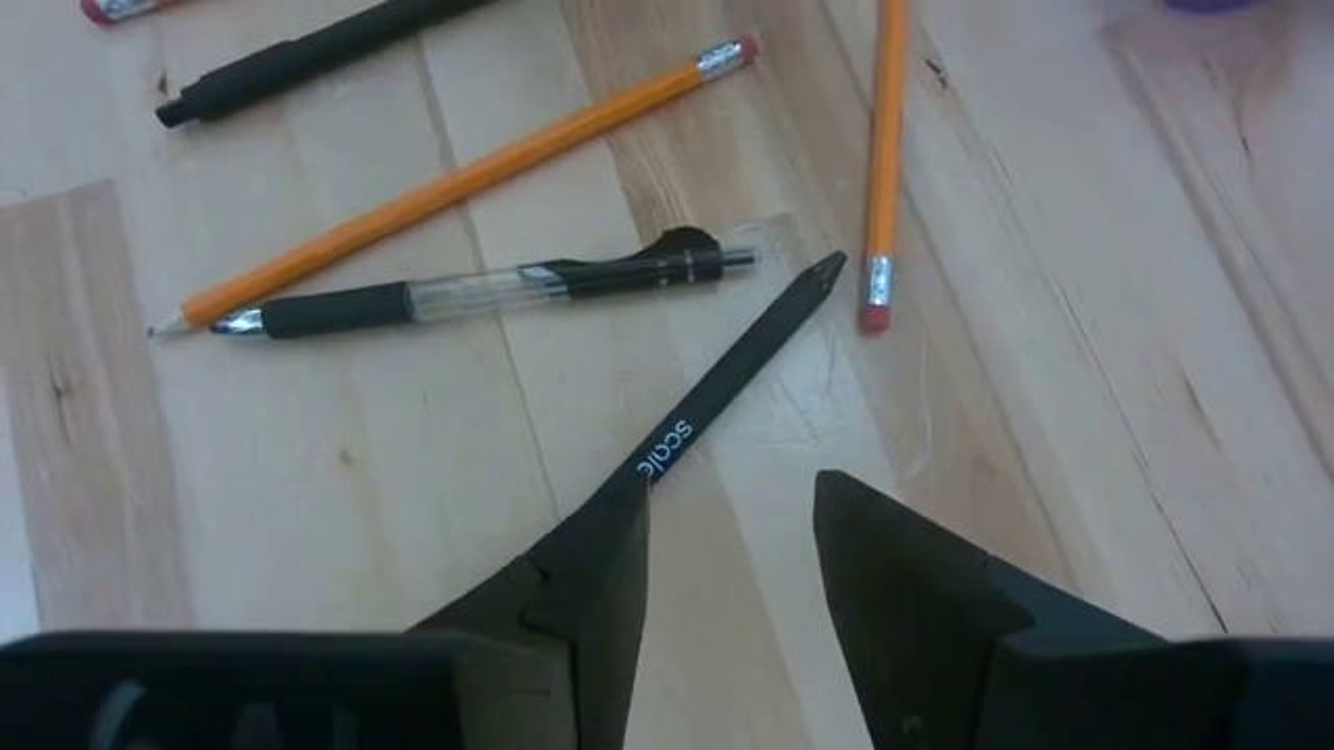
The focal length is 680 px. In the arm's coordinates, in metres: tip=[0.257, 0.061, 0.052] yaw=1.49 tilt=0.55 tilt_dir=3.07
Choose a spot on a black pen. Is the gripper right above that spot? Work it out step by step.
Black pen: pixel (682, 259)
Going straight down, the gripper lands at: (712, 500)
Offset right in the picture ~ -0.008 m
Offset up in the picture ~ 0.064 m
Picture right, in the arm's axes = (cos(yaw), sin(yaw)) = (cos(1.49), sin(1.49)) = (0.081, 0.997)
Picture up, in the arm's axes = (-sin(yaw), cos(yaw)) = (-0.997, 0.081)
Move = offset right * picture right + offset up * picture up = -0.008 * (0.081, 0.997) + 0.064 * (-0.997, 0.081) = (-0.064, -0.003) m
New position = tip + move = (0.257, 0.061) + (-0.064, -0.003) = (0.193, 0.058) m
Length of the move = sqrt((-0.064)**2 + (-0.003)**2) = 0.064 m
Lined up (within 0.02 m)? 0.064 >= 0.02, so no
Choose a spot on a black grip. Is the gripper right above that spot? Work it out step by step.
Black grip: pixel (372, 305)
Going straight down, the gripper lands at: (712, 500)
Offset right in the picture ~ -0.089 m
Offset up in the picture ~ 0.050 m
Picture right, in the arm's axes = (cos(yaw), sin(yaw)) = (cos(1.49), sin(1.49)) = (0.081, 0.997)
Picture up, in the arm's axes = (-sin(yaw), cos(yaw)) = (-0.997, 0.081)
Move = offset right * picture right + offset up * picture up = -0.089 * (0.081, 0.997) + 0.050 * (-0.997, 0.081) = (-0.057, -0.085) m
New position = tip + move = (0.257, 0.061) + (-0.057, -0.085) = (0.200, -0.024) m
Length of the move = sqrt((-0.057)**2 + (-0.085)**2) = 0.102 m
Lined up (within 0.02 m)? 0.102 >= 0.02, so no
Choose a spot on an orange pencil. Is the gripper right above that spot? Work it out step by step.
Orange pencil: pixel (317, 253)
Going straight down, the gripper lands at: (712, 500)
Offset right in the picture ~ -0.107 m
Offset up in the picture ~ 0.066 m
Picture right, in the arm's axes = (cos(yaw), sin(yaw)) = (cos(1.49), sin(1.49)) = (0.081, 0.997)
Picture up, in the arm's axes = (-sin(yaw), cos(yaw)) = (-0.997, 0.081)
Move = offset right * picture right + offset up * picture up = -0.107 * (0.081, 0.997) + 0.066 * (-0.997, 0.081) = (-0.074, -0.101) m
New position = tip + move = (0.257, 0.061) + (-0.074, -0.101) = (0.183, -0.040) m
Length of the move = sqrt((-0.074)**2 + (-0.101)**2) = 0.125 m
Lined up (within 0.02 m)? 0.125 >= 0.02, so no
